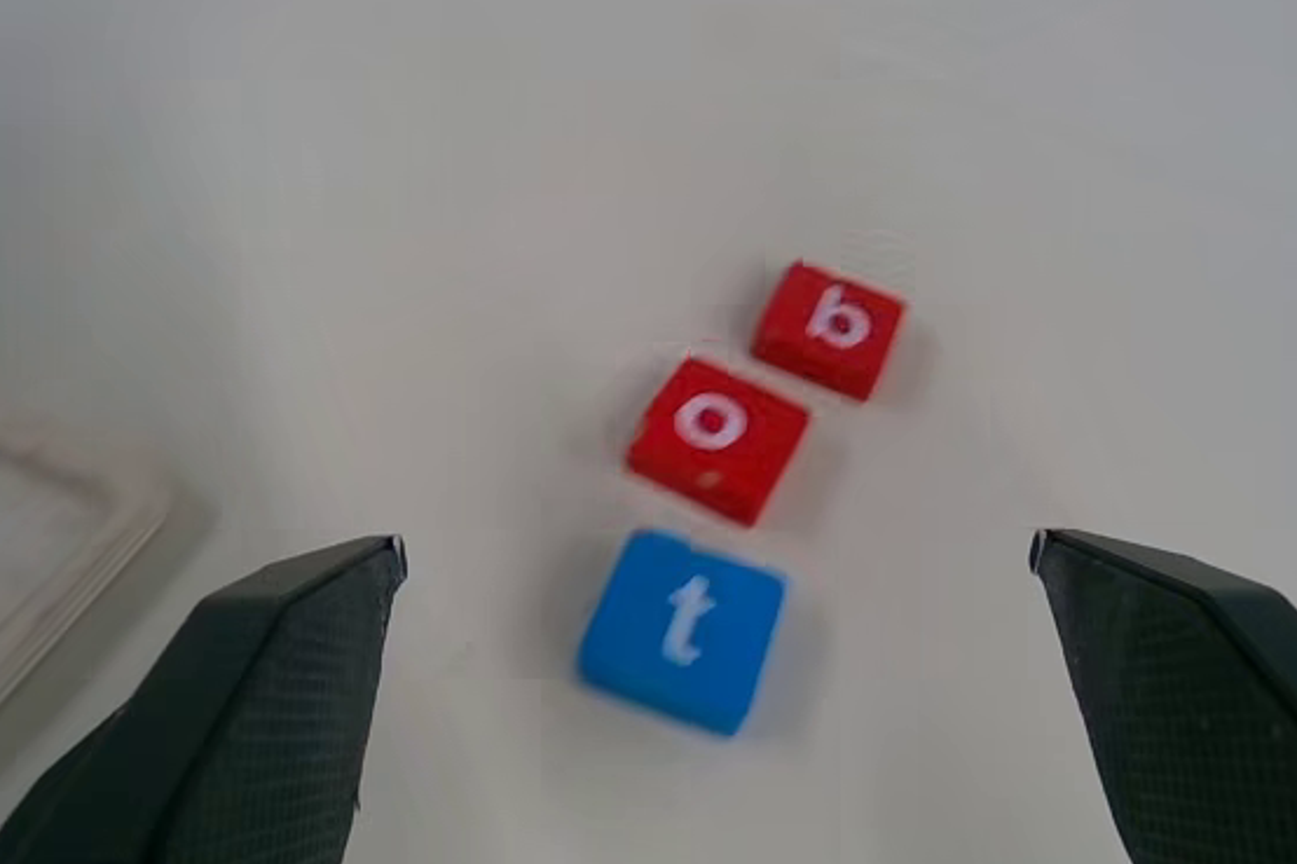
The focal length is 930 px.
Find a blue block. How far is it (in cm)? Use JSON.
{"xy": [677, 642], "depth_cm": 16.3}
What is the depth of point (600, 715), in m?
0.163
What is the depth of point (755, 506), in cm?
18.8
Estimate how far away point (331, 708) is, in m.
0.083
